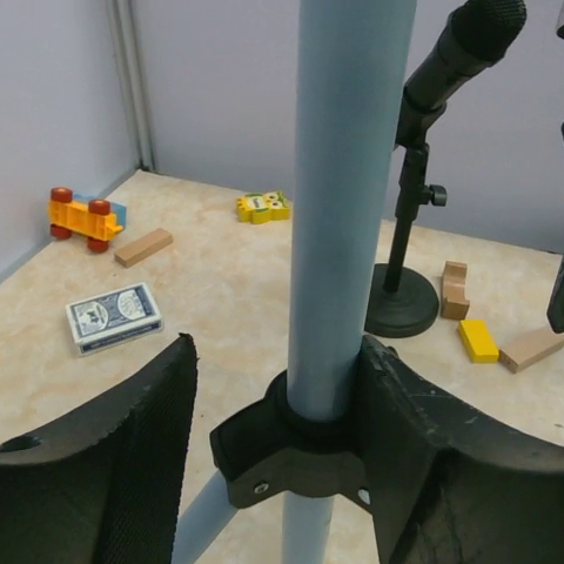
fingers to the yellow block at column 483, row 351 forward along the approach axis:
19.7 centimetres.
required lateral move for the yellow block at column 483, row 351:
Right.
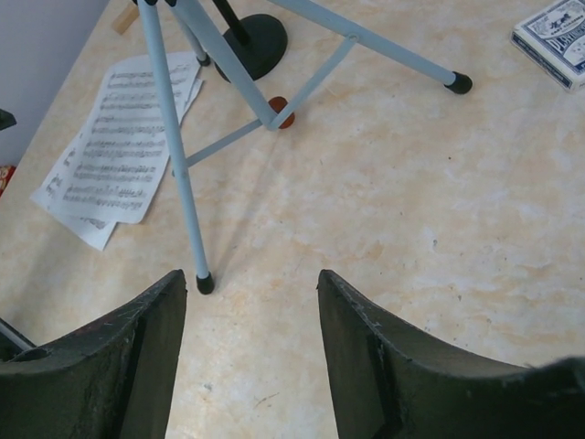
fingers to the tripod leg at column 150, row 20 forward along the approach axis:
22.2 centimetres.
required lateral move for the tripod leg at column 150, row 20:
Left.
